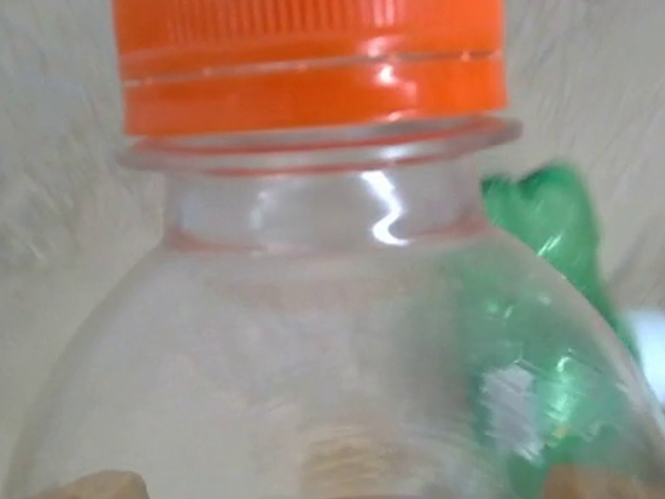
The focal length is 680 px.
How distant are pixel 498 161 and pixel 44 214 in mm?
210

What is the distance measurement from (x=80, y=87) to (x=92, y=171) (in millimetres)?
43

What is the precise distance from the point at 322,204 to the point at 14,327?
26.5 cm

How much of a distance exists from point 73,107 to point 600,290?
0.247 metres

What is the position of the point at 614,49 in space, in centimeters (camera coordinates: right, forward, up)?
(13.6, 32.4, 9.7)

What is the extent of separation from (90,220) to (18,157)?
0.047m

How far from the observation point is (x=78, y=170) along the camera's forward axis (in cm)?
31.1

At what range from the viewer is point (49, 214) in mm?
307

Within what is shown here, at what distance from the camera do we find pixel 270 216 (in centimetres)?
7.7

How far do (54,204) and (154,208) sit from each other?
46 mm

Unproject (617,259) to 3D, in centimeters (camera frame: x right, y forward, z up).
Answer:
(12.9, 30.3, -0.5)

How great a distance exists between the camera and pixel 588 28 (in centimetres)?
32.6

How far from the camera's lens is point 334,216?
7.6 cm

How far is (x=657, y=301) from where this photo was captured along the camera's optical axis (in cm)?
29.9

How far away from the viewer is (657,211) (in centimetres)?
30.7

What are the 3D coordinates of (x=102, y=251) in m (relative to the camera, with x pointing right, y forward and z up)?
(-0.104, 0.304, -0.001)

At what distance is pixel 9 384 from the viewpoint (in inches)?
11.49

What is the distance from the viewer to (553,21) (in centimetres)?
32.6
